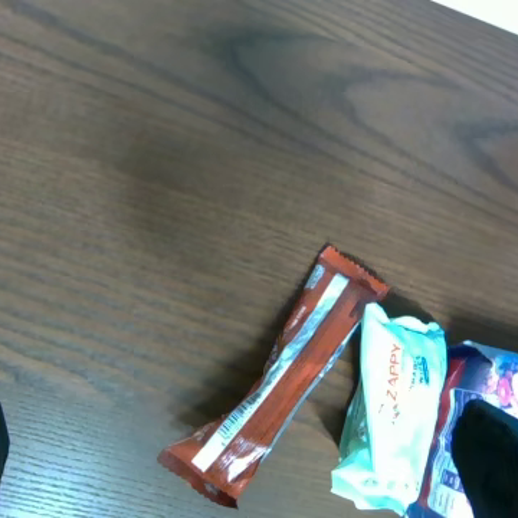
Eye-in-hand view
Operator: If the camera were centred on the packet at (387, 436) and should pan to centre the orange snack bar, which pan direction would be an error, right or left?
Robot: Right
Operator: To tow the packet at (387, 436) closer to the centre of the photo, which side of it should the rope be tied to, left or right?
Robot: Left
